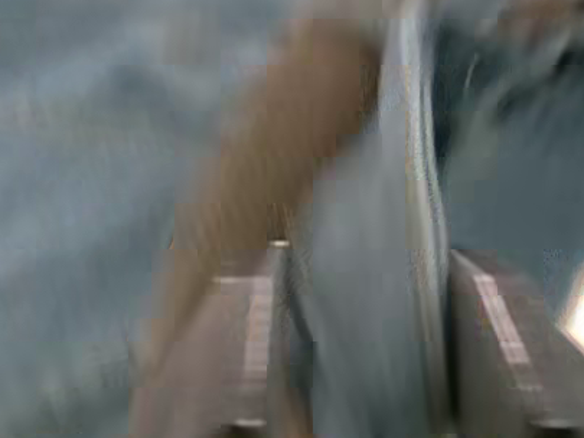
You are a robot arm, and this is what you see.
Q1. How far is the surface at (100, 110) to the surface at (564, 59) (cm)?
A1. I'd say 13.2 centimetres.

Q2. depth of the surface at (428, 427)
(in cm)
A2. The camera is 7.5 centimetres from the surface at (428, 427).

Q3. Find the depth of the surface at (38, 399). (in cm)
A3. The depth is 13.0 centimetres.

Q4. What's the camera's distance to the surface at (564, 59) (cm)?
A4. The surface at (564, 59) sits about 14.9 centimetres away.

